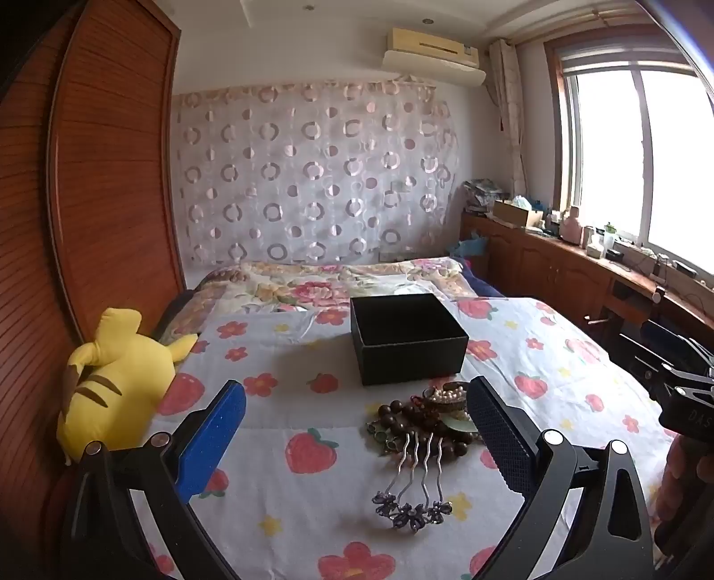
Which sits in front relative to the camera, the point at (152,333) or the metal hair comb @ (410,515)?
The metal hair comb @ (410,515) is closer.
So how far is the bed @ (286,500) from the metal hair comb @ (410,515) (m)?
Around 0.10 m, point to point.
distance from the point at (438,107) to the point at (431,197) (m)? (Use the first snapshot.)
Around 0.81 m.
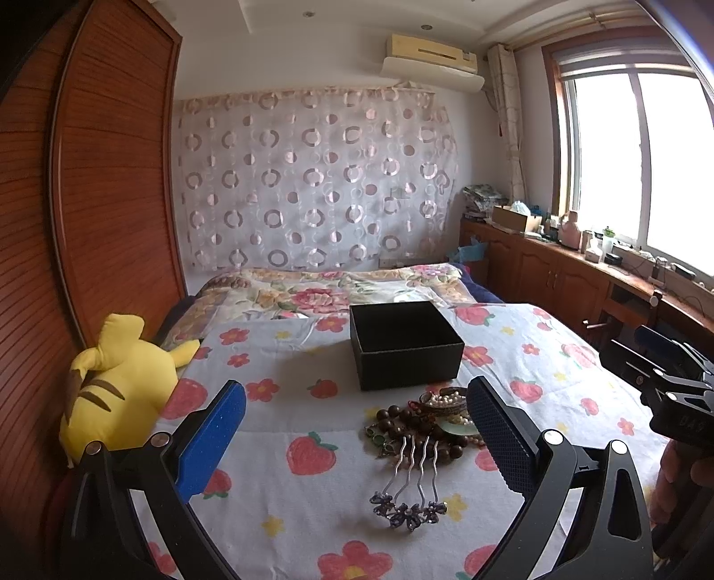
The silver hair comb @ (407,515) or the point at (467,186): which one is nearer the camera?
The silver hair comb @ (407,515) is closer.
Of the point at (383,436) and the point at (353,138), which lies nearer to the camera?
I'd say the point at (383,436).
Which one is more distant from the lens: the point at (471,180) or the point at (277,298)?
Farther: the point at (471,180)
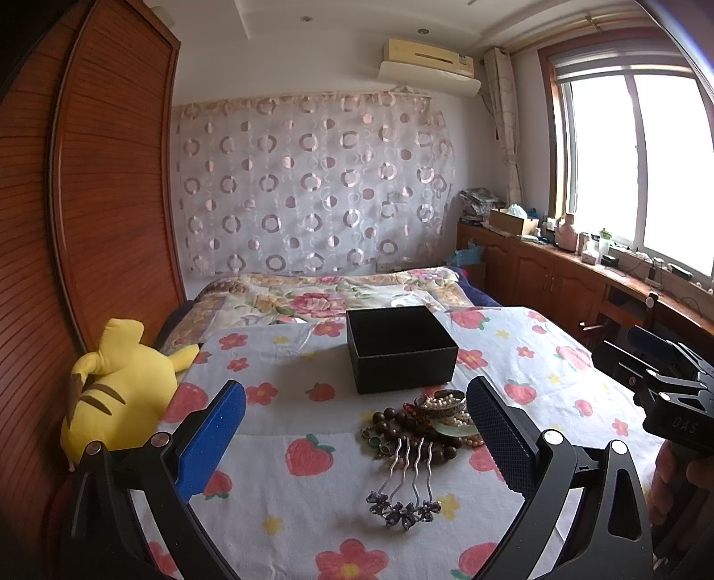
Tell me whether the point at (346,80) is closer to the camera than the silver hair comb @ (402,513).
no
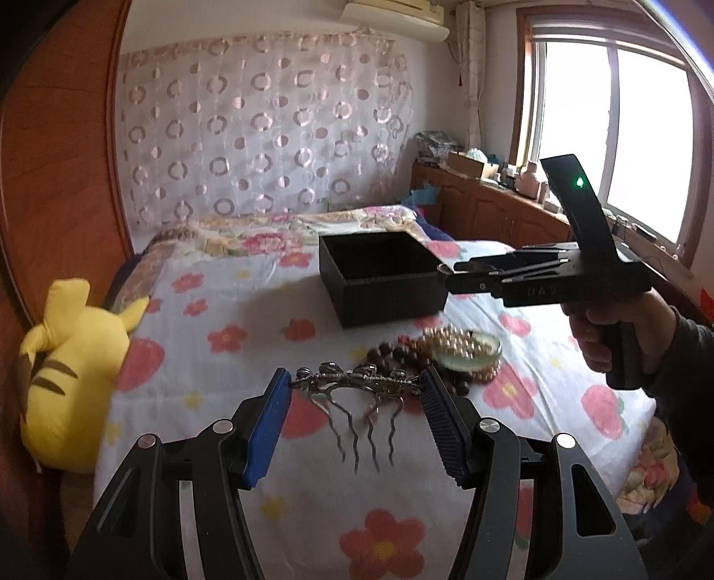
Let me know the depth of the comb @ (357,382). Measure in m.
Its depth is about 0.12 m.
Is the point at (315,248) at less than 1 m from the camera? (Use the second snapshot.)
no
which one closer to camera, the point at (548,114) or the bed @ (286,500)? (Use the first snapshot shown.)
That would be the bed @ (286,500).
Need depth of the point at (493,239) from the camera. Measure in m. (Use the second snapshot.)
I'd say 1.85 m.
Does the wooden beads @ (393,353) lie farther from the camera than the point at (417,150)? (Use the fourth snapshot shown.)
no
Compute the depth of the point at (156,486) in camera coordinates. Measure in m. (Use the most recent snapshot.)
About 0.04 m from the camera.
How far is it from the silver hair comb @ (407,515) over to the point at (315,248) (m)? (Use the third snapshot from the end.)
Around 2.12 m.
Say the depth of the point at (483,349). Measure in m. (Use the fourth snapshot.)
It's roughly 0.24 m from the lens.
